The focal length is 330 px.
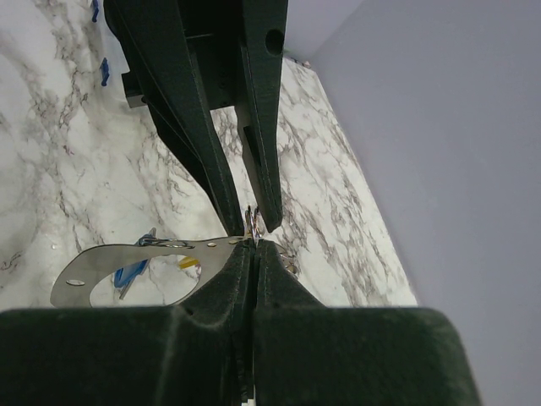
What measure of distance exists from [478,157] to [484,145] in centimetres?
2.4

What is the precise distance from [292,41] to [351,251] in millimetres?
588

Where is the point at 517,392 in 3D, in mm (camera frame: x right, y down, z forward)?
(434, 332, 581)

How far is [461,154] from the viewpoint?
65.8cm

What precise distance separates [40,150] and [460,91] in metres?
0.718

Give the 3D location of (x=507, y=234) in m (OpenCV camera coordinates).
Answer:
(0.427, 0.053, 0.597)

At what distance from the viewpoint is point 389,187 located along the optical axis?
2.533 feet

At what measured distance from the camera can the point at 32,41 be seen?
1.333 feet

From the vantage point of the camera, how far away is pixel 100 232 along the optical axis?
35.3 cm

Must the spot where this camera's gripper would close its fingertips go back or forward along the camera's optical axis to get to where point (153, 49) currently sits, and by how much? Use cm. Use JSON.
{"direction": "back", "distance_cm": 3.3}

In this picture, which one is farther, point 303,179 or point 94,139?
point 303,179

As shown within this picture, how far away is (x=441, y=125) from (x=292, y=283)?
0.713m

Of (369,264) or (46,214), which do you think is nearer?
(46,214)

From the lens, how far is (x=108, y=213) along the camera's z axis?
368mm

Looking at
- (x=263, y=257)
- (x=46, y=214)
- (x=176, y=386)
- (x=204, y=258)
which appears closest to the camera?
(x=176, y=386)

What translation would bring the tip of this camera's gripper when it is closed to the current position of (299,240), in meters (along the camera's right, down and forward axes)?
(0.050, 0.039, 0.401)

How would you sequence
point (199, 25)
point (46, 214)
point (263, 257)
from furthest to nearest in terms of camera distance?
1. point (46, 214)
2. point (199, 25)
3. point (263, 257)

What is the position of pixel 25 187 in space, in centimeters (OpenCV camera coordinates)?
(-24.7, -1.8, 32.7)

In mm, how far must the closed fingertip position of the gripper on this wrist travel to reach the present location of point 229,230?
16

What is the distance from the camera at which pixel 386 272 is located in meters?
0.675

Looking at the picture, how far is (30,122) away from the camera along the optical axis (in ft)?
1.179

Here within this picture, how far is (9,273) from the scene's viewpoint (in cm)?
28.8

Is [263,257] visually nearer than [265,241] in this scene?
Yes

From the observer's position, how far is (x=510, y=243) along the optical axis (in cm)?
59.3

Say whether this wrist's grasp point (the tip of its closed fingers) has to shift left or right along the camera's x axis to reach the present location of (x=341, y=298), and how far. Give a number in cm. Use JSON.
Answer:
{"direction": "right", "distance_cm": 11.9}

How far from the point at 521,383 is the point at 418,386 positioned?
2.483 ft

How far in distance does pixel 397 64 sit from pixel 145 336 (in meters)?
0.855
